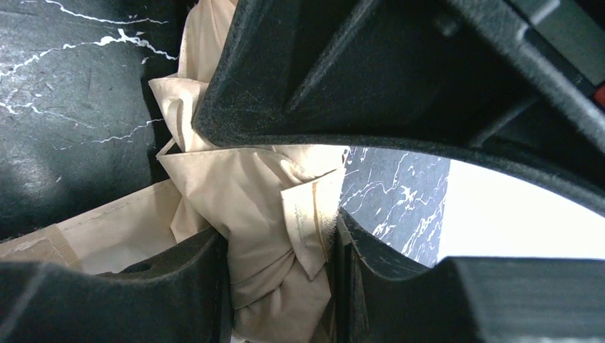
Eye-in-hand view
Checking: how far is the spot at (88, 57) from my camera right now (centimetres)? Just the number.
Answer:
9.2
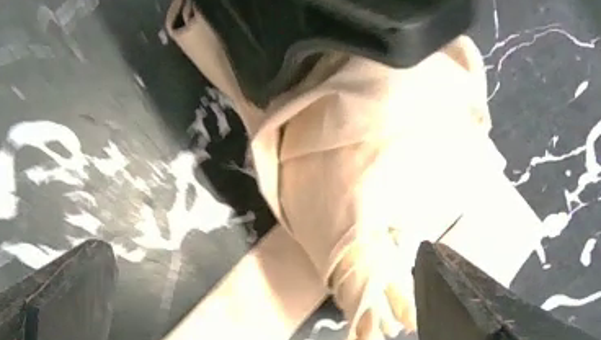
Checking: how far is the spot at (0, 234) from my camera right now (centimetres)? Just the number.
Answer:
21.9
